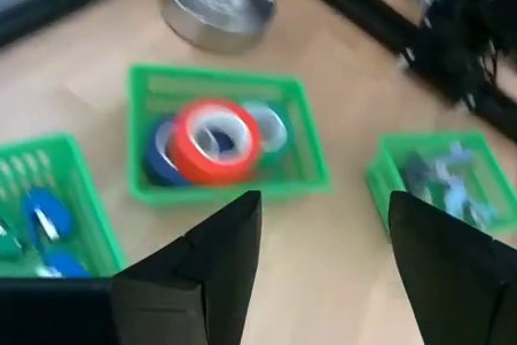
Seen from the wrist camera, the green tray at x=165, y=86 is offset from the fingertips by 116 millimeters left.
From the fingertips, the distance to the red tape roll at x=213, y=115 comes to 179 millimeters.
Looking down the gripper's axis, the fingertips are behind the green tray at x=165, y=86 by 214 millimeters.
